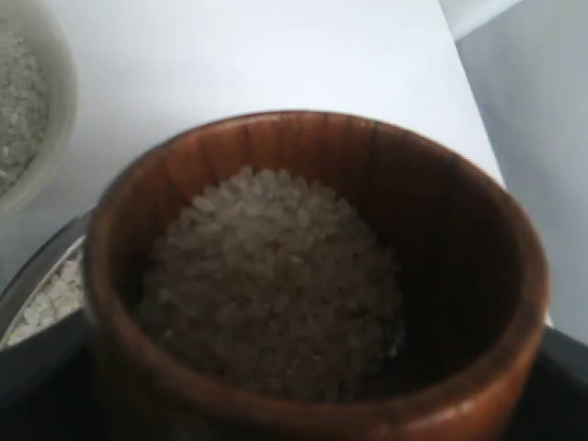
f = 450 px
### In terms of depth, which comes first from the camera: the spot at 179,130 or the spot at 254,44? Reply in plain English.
Comparing how far the spot at 179,130 and the spot at 254,44 are from the camera, the nearer is the spot at 179,130.

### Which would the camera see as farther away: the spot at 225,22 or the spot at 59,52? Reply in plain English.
Looking at the spot at 225,22 and the spot at 59,52, the one further back is the spot at 225,22.

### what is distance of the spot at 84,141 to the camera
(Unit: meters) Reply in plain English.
From where the picture was taken, the spot at 84,141 is about 0.211 meters away.

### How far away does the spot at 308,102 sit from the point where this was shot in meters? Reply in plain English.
The distance between the lens and the spot at 308,102 is 0.305 meters.

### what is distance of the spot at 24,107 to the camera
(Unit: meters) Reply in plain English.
The spot at 24,107 appears at a camera distance of 0.161 meters.

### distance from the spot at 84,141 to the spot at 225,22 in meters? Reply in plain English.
A string stretched from the spot at 84,141 to the spot at 225,22 would measure 0.122 meters.

